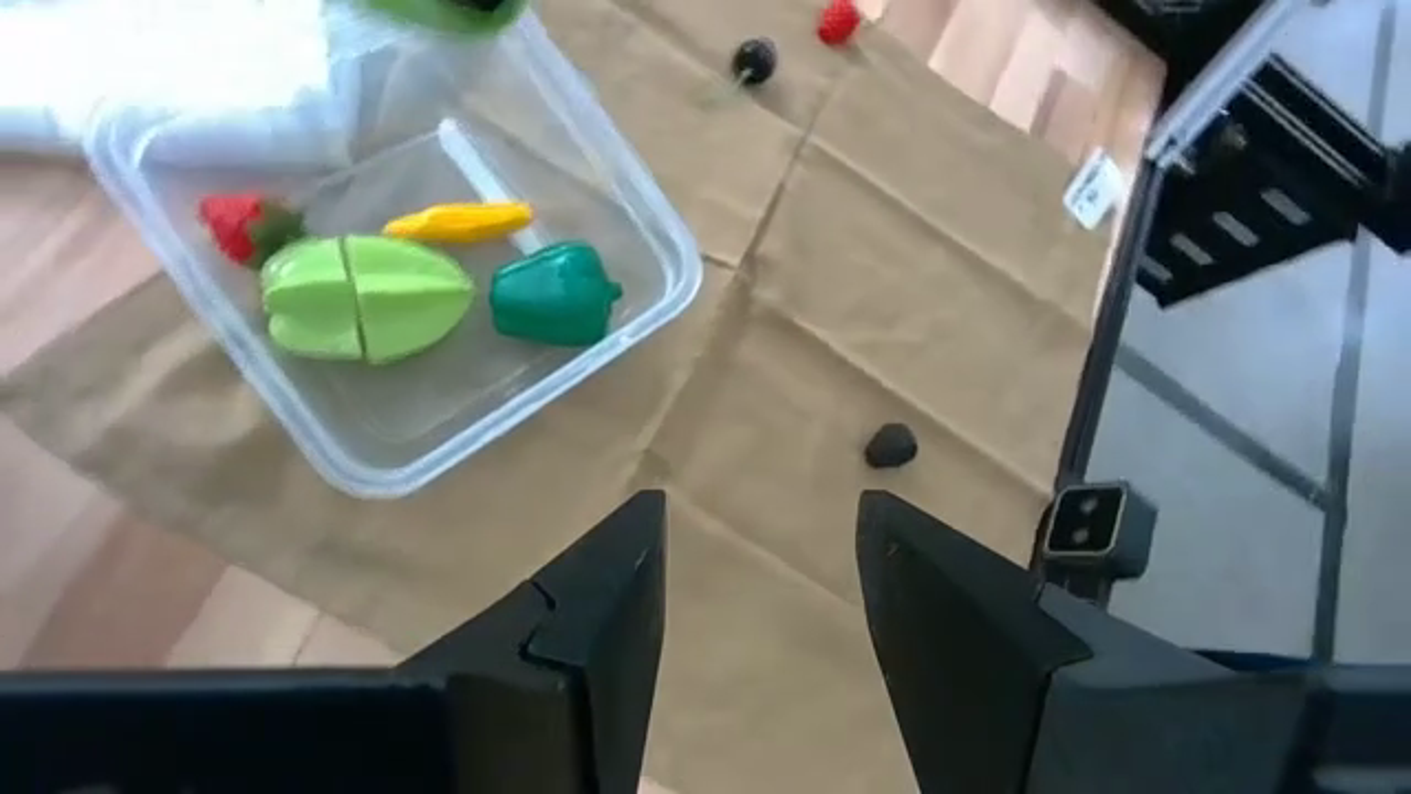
1. I'm wondering whether the green pepper @ column 552, row 298 is less wide than 0.03 m. (yes/no)
no
2. From the camera, how far is the red strawberry @ column 232, row 221?
0.278 m
